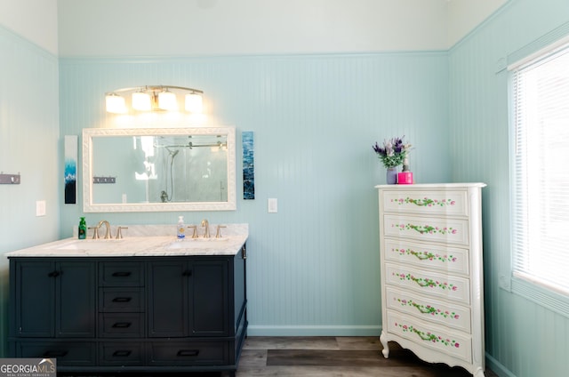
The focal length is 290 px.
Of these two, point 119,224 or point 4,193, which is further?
point 119,224

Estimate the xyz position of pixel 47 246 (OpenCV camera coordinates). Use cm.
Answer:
(-181, 44, 223)

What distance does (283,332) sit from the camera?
2646 mm

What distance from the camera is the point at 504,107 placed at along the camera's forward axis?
200 centimetres

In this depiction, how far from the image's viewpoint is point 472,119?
91.7 inches

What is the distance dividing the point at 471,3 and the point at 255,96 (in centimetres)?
189

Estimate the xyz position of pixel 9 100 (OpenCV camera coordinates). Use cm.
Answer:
(-206, -66, 219)

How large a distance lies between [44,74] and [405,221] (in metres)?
3.24

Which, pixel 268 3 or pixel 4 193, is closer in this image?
pixel 4 193

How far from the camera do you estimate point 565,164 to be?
1.63 metres

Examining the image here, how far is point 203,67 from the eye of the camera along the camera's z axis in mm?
2680

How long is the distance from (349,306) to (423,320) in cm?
71

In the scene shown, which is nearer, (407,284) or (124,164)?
(407,284)

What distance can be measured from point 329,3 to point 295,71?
68 centimetres

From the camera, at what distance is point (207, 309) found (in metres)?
2.02

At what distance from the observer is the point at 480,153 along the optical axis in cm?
224

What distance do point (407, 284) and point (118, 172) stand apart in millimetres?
2612

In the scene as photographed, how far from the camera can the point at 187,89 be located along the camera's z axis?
2.55 m

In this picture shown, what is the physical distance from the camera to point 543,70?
5.79 feet

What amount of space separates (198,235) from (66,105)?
1711 millimetres

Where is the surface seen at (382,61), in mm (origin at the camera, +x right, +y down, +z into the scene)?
(891, -1149, 2652)
